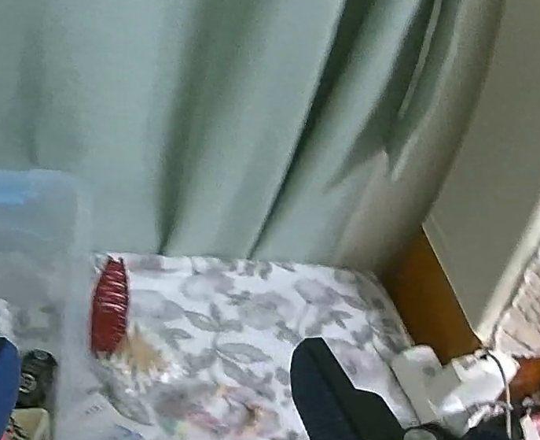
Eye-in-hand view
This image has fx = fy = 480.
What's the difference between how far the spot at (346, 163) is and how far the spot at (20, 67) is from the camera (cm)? 18 cm
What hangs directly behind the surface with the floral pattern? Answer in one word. Curtain
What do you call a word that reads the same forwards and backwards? A palindrome
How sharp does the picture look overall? Soft and slightly blurry
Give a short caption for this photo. Flower-patterned surface beside pale green curtains
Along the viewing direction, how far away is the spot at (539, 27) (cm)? 42 cm
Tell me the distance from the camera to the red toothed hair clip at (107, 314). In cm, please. 44 cm
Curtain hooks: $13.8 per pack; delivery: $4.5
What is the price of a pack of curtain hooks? $13.8
